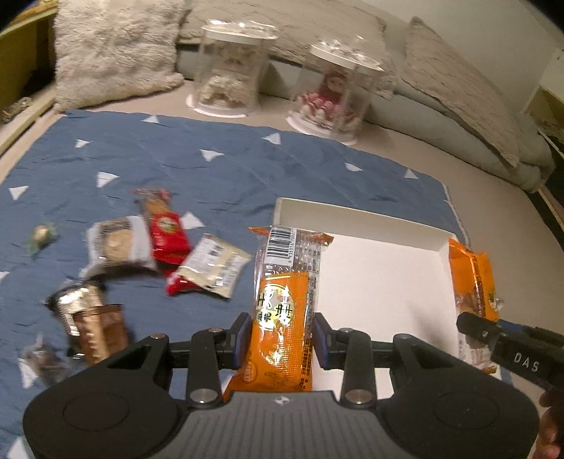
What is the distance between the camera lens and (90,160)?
33.3cm

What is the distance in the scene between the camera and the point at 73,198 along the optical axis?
0.946 ft

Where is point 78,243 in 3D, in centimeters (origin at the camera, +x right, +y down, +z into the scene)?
(-25.7, -1.8, 26.2)

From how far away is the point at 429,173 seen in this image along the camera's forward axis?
64.6cm

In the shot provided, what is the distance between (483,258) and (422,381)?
0.187m

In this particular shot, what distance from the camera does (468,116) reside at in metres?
0.695

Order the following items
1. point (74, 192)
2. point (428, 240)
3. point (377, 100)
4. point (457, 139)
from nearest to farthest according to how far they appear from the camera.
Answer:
point (74, 192), point (428, 240), point (377, 100), point (457, 139)

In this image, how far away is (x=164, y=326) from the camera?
253 mm

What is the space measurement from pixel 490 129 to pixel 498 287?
2.398 feet

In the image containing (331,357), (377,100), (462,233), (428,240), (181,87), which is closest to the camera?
(331,357)

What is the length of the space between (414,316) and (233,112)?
0.577 m

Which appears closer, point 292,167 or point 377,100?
point 292,167

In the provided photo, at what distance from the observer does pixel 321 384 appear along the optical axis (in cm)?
24.9

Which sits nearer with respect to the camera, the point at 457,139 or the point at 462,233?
the point at 462,233

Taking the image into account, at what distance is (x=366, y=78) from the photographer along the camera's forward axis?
18.31 inches

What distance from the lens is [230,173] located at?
401mm

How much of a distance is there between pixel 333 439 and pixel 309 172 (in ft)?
1.461

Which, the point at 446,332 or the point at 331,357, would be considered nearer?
the point at 331,357

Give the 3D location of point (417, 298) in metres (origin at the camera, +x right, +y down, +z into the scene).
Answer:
(0.201, 0.061, 0.349)

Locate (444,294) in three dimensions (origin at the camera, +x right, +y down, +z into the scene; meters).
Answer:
(0.267, 0.061, 0.367)

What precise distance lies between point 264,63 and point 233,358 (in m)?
0.633

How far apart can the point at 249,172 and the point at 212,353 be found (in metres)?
0.370

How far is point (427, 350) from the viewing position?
8.0 cm
